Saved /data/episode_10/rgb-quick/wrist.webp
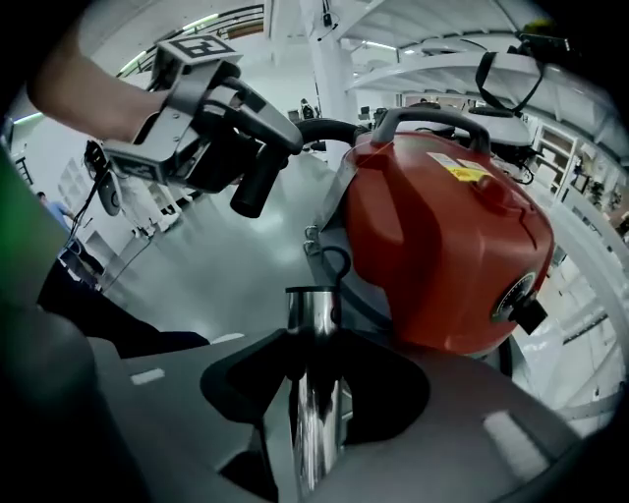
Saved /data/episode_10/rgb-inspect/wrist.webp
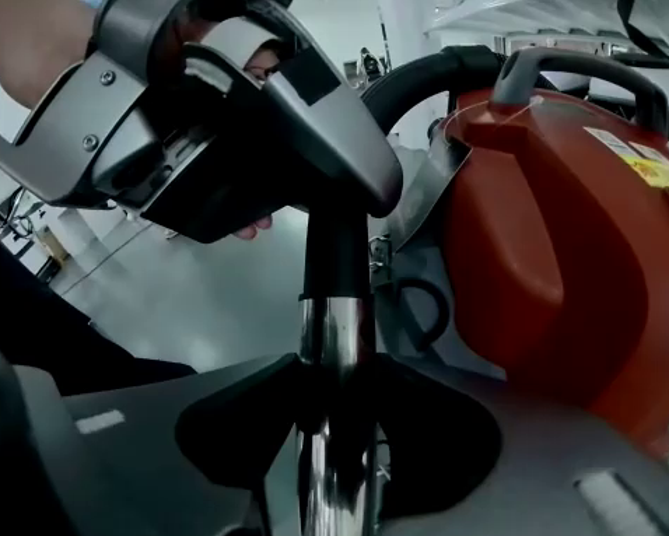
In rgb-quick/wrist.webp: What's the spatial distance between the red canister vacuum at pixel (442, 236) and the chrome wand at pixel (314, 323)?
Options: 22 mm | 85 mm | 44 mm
85 mm
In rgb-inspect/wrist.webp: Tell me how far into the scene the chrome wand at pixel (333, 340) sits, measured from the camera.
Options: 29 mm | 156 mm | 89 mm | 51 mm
89 mm
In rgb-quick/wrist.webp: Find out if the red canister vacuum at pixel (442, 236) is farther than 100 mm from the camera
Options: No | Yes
No
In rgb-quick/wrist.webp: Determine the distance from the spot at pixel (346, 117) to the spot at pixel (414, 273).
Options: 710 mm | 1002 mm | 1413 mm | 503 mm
1413 mm
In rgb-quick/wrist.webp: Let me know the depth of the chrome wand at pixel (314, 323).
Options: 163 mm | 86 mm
86 mm
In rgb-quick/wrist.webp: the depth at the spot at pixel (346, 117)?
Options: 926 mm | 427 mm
926 mm
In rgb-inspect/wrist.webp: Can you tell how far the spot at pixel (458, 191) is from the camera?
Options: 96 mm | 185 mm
96 mm
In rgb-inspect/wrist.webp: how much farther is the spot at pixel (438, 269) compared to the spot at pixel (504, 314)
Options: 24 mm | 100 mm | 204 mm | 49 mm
49 mm
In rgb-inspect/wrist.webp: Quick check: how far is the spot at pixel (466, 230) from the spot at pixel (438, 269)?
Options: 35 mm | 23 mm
35 mm
